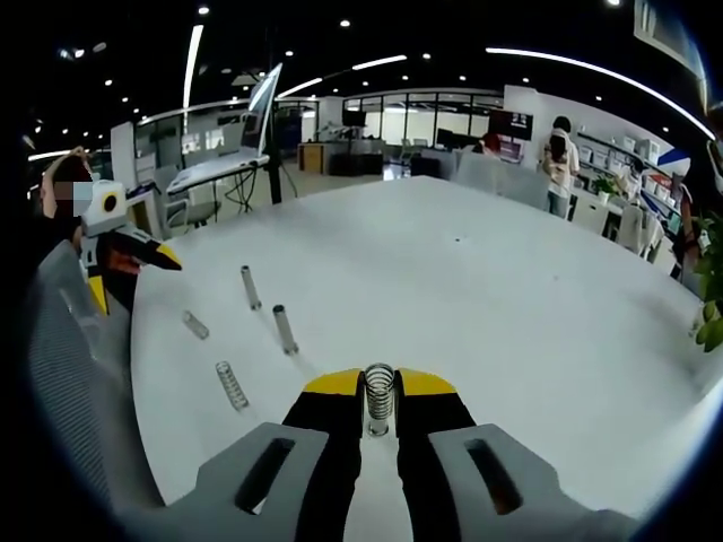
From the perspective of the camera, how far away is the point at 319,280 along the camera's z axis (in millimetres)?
334

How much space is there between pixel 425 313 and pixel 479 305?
0.08m

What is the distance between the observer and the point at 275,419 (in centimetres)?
15.7

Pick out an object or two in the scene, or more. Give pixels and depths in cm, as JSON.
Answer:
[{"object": "spring", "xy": [380, 395], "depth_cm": 10.9}]

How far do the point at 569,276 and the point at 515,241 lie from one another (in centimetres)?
16.3

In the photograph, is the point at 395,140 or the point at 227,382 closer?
the point at 227,382

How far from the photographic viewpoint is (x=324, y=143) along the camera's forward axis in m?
4.52

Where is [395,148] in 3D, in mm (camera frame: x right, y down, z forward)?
(586, -2801, 5246)

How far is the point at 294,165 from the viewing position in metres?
5.02

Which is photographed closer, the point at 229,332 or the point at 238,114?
the point at 229,332

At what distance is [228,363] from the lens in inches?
7.85

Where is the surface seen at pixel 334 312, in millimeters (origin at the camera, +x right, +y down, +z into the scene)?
(-44, 56, 281)

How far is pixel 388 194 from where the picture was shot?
770 millimetres

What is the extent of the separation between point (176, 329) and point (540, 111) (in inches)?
201.45

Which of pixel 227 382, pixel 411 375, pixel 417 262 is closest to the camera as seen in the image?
pixel 411 375

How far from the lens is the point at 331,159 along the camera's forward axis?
15.142 feet

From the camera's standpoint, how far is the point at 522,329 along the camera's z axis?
253mm

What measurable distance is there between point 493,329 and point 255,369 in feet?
0.88
